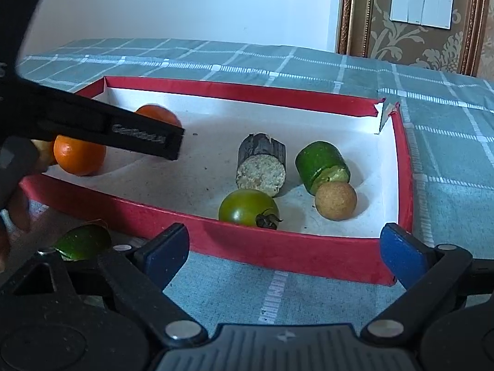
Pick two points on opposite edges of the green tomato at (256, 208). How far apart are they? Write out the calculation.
Real size ≈ 3.3 cm
Opposite edges: (220, 205), (278, 211)
Size in pixels = √((278 − 220)² + (211 − 205)²) = 58 px
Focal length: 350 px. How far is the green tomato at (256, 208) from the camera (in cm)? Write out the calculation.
Depth = focal length × real size / size in pixels = 350 × 3.3 / 58 = 19.9 cm
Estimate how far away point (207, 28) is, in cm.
85.4
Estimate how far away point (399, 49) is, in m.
0.818
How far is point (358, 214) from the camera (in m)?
0.223
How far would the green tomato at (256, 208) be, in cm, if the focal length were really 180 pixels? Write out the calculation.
Depth = focal length × real size / size in pixels = 180 × 3.3 / 58 = 10.2 cm
